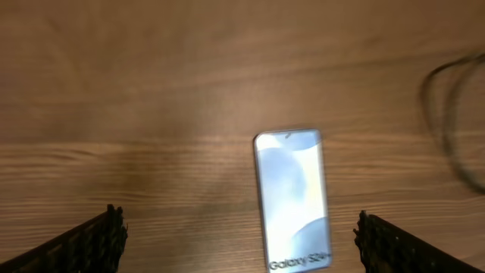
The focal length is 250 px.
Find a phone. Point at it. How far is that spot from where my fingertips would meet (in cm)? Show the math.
Where the fingertips would meet: at (240, 224), depth ≈ 9.5 cm
Phone: at (286, 149), depth ≈ 27.4 cm
Ahead = object depth − fingertip depth = 27.4 − 9.5 = 17.9 cm
Right of the fingertips ≈ 4.9 cm
Down from the fingertips ≈ -2.0 cm
Distance = √(ahead² + right² + down²) = √(17.9² + 4.9² + (-2.0)²) = 18.7 cm
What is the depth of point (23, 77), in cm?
23.6
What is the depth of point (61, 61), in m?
0.243
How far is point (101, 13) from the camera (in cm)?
25.2
